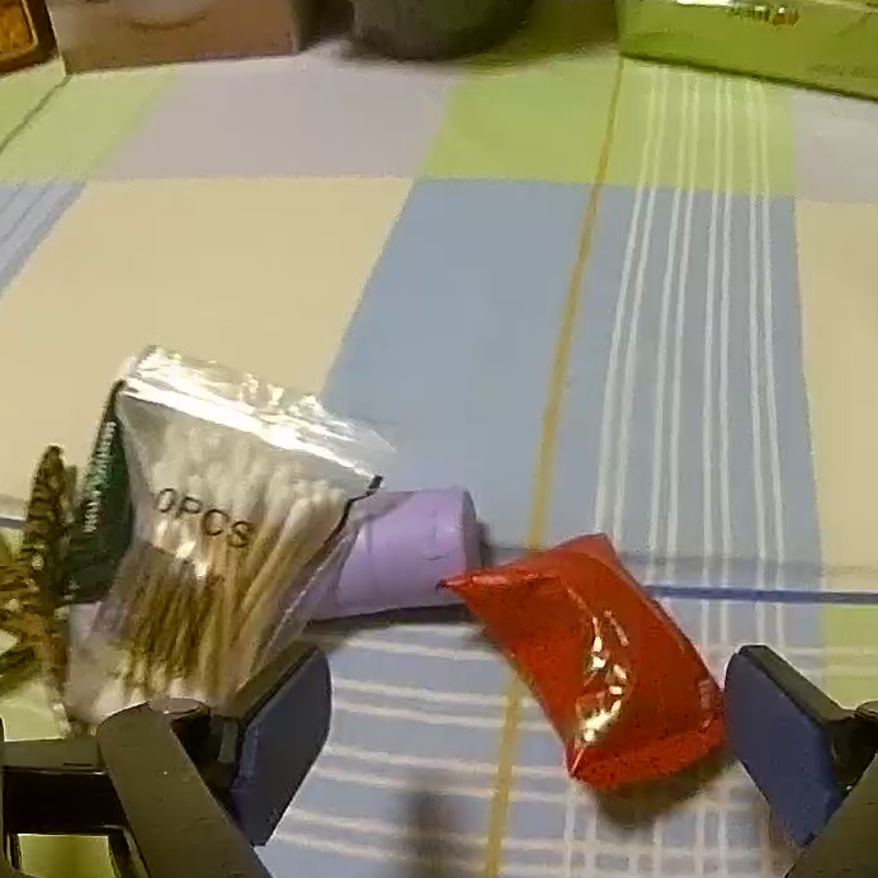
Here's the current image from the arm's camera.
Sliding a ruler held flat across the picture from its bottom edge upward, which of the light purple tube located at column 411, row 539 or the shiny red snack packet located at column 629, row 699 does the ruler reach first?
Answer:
The shiny red snack packet
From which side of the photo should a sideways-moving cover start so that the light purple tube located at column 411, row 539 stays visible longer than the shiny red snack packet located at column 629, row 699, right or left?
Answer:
Right
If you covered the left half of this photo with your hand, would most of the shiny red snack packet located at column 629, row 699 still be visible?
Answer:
Yes
